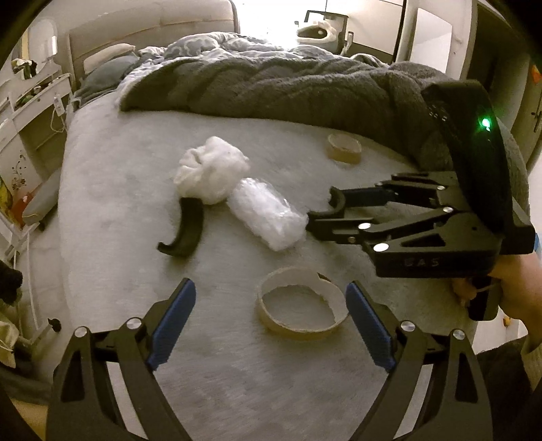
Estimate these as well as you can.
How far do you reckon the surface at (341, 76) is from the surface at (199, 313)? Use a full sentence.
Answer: The actual distance between the surface at (341, 76) and the surface at (199, 313) is close to 33.3 cm.
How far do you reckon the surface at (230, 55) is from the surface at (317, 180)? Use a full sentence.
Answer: The actual distance between the surface at (230, 55) and the surface at (317, 180) is close to 93.8 cm.
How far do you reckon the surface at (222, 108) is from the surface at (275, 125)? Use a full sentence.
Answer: The actual distance between the surface at (222, 108) and the surface at (275, 125) is close to 9.3 cm.
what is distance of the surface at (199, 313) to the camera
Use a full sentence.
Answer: Along the camera's viewing axis, the surface at (199, 313) is 12.2 cm out.
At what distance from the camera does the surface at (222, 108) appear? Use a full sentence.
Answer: In camera coordinates, the surface at (222, 108) has a depth of 28.8 cm.
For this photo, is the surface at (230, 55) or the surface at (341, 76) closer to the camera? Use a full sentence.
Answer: When the surface at (230, 55) and the surface at (341, 76) are compared by distance to the camera, the closer is the surface at (341, 76).
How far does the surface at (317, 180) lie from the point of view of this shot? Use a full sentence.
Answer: Relative to the camera, the surface at (317, 180) sits at a depth of 20.7 cm.
